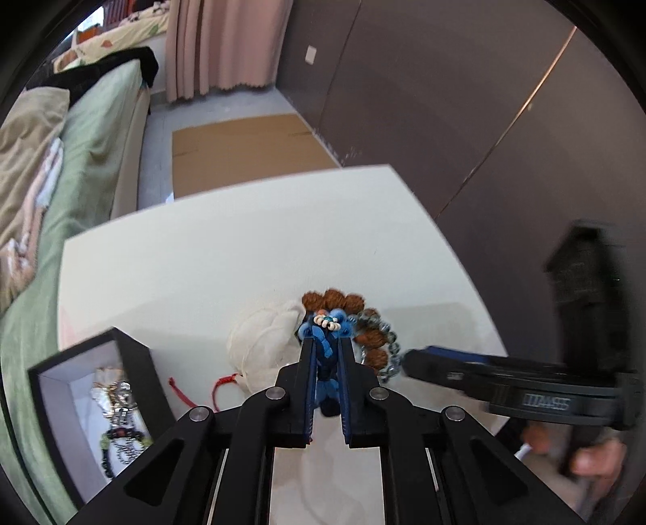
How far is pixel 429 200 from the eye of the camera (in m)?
0.668

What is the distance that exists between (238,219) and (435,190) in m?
0.605

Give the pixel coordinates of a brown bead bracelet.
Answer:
(333,299)

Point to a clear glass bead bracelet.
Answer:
(388,339)

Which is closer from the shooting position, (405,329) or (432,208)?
(405,329)

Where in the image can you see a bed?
(81,162)

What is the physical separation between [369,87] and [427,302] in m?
0.842

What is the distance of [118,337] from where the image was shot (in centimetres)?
10.8

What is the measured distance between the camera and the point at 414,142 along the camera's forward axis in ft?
2.072

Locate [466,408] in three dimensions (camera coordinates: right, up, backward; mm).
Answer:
(140, -125, -193)

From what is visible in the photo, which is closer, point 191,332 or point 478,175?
point 191,332

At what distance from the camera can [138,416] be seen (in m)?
0.091

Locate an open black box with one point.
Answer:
(93, 404)

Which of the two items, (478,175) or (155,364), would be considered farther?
(478,175)

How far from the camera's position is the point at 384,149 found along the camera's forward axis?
0.753 metres

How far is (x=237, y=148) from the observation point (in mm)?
923

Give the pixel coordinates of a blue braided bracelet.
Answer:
(328, 355)

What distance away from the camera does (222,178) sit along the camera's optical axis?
82.9 centimetres

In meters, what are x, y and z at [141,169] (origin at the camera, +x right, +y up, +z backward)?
(-0.780, 0.476, -0.766)

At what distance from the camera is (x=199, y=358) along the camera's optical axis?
16.7 cm

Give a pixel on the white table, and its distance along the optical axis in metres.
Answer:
[250, 250], 0.218 metres

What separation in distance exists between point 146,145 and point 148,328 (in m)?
1.191

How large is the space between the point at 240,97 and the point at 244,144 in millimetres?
587
